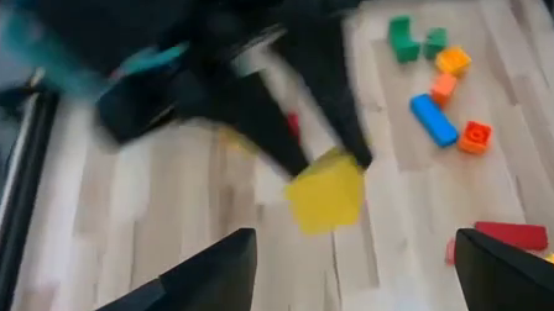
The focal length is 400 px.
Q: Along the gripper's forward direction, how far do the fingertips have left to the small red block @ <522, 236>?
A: Counting only the direction the gripper points, the small red block @ <522, 236> is ahead of the jaw tips by 29.2 centimetres.
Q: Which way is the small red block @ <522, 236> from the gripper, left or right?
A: Horizontally, the small red block @ <522, 236> is offset from the gripper to the right.
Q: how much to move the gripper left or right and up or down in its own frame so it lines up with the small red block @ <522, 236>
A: Aligning the claw with the small red block @ <522, 236> in the tool frame takes 20.9 centimetres to the right and 15.8 centimetres down.
